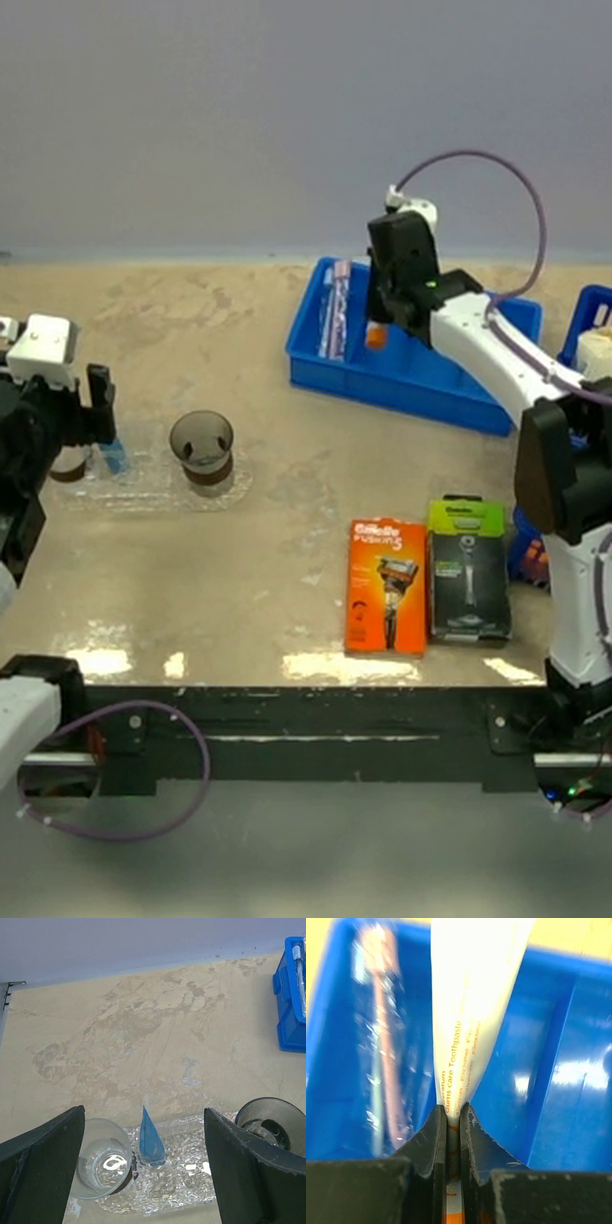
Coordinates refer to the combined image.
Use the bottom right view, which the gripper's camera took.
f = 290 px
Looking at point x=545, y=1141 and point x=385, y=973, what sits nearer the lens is point x=385, y=973.
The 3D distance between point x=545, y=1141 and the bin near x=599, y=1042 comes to 0.099 meters.
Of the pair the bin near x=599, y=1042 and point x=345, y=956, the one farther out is the bin near x=599, y=1042.
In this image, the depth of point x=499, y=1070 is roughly 0.264 meters.
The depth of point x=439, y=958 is 0.129 meters.
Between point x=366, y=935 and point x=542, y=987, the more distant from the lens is point x=542, y=987.
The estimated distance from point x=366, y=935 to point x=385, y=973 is 0.025 meters.
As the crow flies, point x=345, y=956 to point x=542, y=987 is 0.145 meters.
